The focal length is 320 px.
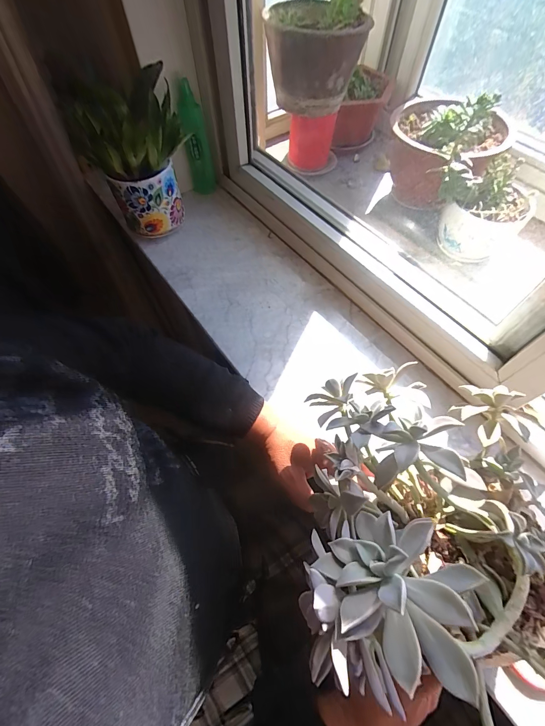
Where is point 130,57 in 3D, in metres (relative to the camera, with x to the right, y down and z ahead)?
(-0.238, -0.511, 0.528)

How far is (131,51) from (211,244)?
314 millimetres

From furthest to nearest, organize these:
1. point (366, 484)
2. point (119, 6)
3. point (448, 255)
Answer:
1. point (448, 255)
2. point (119, 6)
3. point (366, 484)

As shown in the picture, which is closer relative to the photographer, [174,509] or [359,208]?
[174,509]

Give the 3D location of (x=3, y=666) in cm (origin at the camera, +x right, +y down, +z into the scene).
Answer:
(-12.8, 14.4, 15.0)

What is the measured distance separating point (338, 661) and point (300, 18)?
0.885 meters

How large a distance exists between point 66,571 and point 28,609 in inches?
1.04

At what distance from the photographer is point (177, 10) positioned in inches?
16.23

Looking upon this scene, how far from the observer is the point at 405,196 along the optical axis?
0.775 meters

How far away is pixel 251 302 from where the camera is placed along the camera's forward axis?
23.05 inches

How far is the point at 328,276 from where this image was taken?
1.986 ft

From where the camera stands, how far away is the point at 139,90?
516mm

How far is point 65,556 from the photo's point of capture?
196mm

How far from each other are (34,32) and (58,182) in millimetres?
287

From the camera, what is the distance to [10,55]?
0.584 m

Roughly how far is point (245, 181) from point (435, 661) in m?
0.772

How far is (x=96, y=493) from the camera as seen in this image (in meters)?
0.230

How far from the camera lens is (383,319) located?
0.557m

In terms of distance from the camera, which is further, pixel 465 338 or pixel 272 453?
pixel 465 338

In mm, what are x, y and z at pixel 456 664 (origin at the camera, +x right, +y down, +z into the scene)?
(109, 179, 187)

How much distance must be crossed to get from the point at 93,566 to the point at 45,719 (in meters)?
0.069

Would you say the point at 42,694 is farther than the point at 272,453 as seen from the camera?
No

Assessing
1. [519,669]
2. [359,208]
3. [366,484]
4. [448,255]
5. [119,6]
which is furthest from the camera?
[359,208]
